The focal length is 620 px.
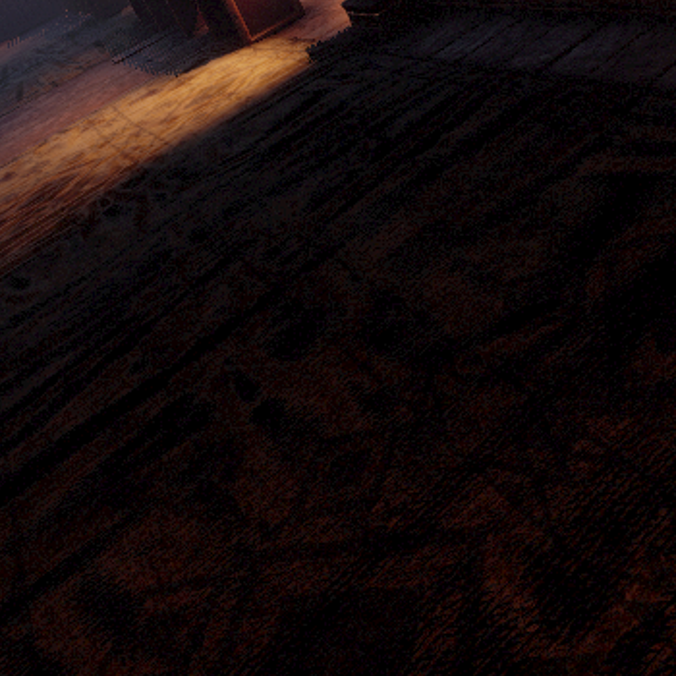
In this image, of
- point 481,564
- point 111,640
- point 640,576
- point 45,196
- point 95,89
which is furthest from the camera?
point 95,89

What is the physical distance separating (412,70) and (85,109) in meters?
3.13

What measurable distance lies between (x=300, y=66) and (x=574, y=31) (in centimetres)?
161

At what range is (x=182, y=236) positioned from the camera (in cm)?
251

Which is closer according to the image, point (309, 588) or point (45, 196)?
point (309, 588)

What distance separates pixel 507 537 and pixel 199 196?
2.04m

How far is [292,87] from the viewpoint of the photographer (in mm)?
3249

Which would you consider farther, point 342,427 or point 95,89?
point 95,89

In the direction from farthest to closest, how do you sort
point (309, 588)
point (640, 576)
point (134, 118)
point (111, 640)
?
point (134, 118) → point (111, 640) → point (309, 588) → point (640, 576)

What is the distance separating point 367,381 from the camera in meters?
1.58

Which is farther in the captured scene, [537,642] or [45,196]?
[45,196]

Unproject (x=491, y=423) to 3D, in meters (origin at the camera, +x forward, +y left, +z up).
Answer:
(1.36, -0.33, -0.17)

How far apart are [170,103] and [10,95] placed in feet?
11.3

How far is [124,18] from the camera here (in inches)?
287

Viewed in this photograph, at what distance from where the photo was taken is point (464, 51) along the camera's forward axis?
112 inches

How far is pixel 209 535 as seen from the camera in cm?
146

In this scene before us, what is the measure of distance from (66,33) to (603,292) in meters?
8.99

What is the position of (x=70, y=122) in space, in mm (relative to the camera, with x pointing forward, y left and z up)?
(4669, 2061, 1683)

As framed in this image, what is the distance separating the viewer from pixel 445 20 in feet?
10.6

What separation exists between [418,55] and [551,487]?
8.26 feet

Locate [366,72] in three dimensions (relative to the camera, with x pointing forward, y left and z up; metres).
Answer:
(3.02, -0.15, 1.38)

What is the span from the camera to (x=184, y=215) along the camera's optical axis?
2.64 meters

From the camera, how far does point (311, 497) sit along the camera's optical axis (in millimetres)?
1423
